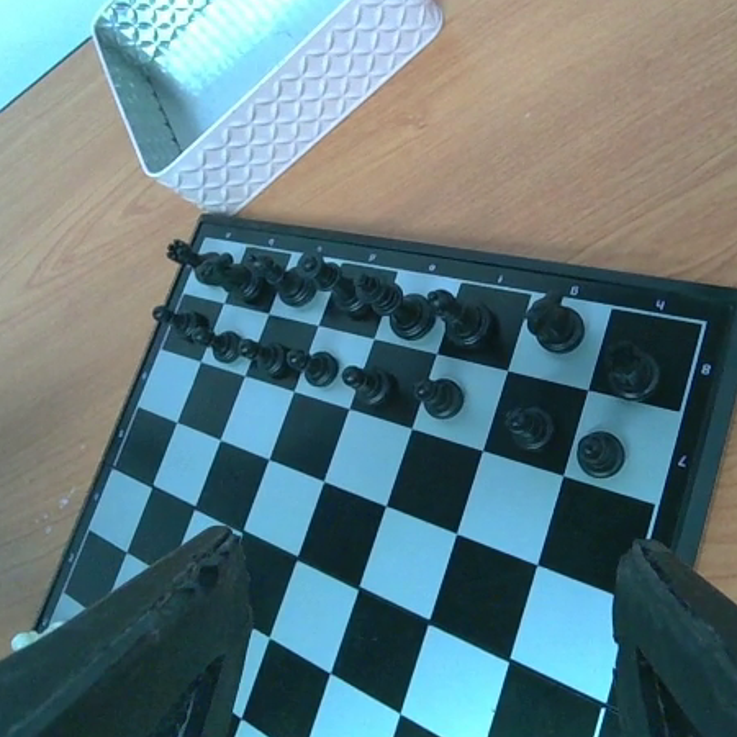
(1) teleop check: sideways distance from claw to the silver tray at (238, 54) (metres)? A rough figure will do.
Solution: left: 0.13 metres
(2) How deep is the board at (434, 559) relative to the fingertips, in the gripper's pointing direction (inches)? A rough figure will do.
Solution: 4 inches
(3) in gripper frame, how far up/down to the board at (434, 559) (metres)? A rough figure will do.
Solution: down: 0.11 metres
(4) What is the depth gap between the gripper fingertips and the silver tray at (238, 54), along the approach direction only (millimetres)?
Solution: 381 millimetres
